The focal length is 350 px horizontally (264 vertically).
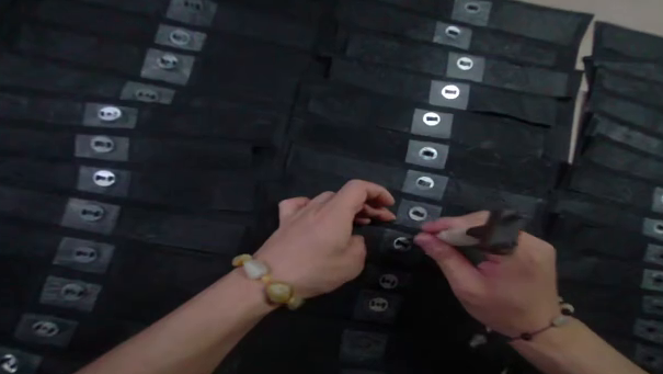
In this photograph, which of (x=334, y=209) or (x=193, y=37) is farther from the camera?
(x=193, y=37)

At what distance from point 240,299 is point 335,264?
0.067m

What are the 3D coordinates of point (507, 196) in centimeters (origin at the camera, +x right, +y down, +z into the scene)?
(17.7, 1.4, 34.0)

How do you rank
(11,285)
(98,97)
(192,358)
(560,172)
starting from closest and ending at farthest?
(192,358), (11,285), (98,97), (560,172)

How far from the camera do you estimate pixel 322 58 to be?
0.351m

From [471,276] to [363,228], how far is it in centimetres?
11.1

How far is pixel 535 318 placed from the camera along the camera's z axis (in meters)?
0.212

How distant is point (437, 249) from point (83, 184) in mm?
294

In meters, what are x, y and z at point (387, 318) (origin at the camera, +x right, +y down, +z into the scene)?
(0.050, 0.154, 0.290)

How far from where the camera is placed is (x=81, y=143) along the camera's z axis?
1.000 ft

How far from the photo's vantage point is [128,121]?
0.316 m

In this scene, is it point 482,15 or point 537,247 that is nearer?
point 537,247

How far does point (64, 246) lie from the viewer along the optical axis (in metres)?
0.280

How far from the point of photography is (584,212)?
1.109 ft

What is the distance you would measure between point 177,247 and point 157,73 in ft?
0.678

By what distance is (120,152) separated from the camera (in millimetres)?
308

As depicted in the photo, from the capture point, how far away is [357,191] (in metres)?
0.266

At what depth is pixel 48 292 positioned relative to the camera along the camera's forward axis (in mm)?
269

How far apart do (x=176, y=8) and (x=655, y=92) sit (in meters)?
0.513

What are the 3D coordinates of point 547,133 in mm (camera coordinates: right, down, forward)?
(224, -71, 360)

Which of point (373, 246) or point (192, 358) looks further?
point (373, 246)

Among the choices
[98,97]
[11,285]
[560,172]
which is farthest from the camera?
[560,172]

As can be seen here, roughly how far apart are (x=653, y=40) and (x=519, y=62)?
0.597 ft
